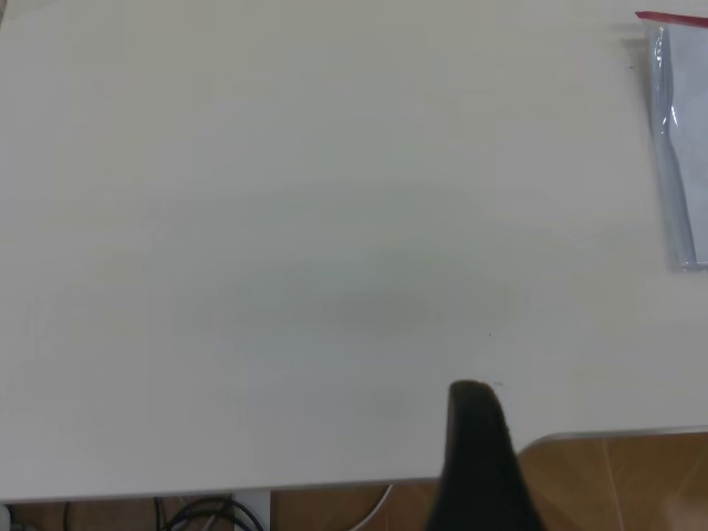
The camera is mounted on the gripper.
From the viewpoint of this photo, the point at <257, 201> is 545 mm away.
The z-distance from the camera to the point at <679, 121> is 560 mm.
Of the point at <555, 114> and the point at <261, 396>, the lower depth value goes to the point at <261, 396>.
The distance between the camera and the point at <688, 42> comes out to 587 mm.
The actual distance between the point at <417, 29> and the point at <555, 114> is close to 149 mm.
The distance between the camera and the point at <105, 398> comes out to 481 mm.
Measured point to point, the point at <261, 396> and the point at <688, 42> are 465 mm apart.
